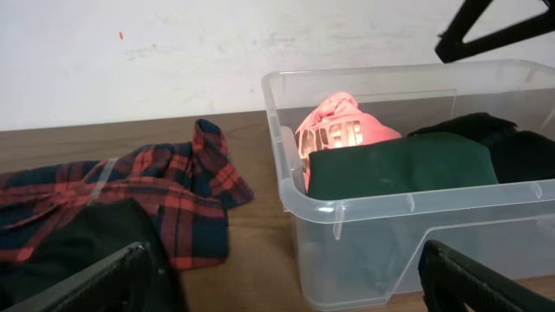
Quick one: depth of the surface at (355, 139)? around 355 millimeters
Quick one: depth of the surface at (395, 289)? around 245 millimeters
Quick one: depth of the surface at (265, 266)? around 288 millimeters
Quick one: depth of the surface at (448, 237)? around 204 millimeters
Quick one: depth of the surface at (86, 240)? around 240 millimeters
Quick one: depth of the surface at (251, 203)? around 371 millimeters
